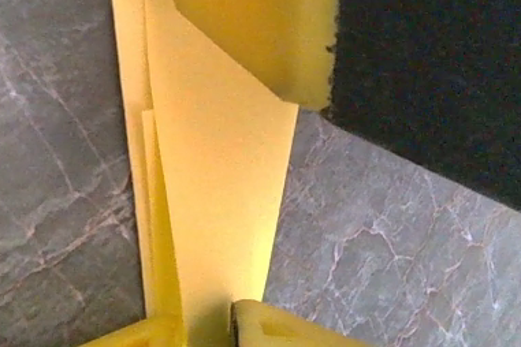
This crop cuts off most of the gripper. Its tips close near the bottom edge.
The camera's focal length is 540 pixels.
Along the line the hand is pointing, how far ahead of the fingertips does the folded paper located at (x=215, y=159) lie?
(A) 3 centimetres
(B) 2 centimetres
(B) 2 centimetres

